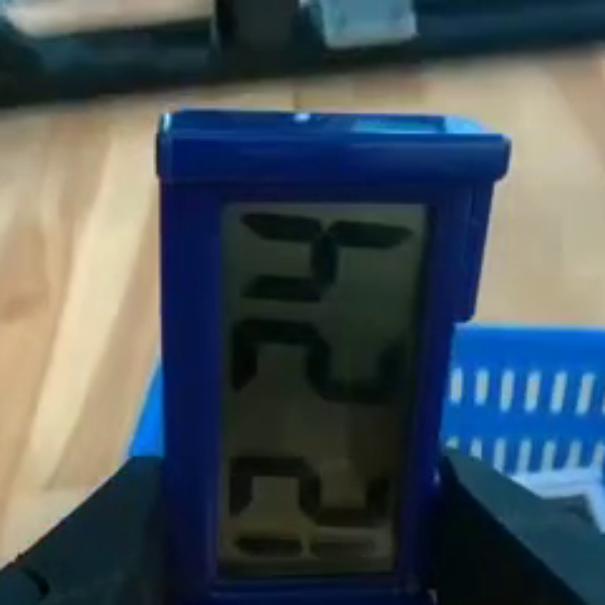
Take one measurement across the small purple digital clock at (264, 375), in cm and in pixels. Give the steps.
Actual size ≈ 3.0 cm
Endpoints: (165, 375), (444, 375)
Apparent size = 444 − 165 = 279 px
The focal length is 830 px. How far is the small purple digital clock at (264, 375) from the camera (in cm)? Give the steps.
Distance from the camera = focal length × actual size / apparent size = 830 × 3.0 / 279 = 8.9 cm
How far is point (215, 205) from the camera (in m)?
0.082
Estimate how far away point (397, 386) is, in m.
0.089
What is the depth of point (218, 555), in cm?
9.6
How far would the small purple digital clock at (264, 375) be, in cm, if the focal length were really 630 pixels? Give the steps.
Distance from the camera = focal length × actual size / apparent size = 630 × 3.0 / 279 = 6.8 cm
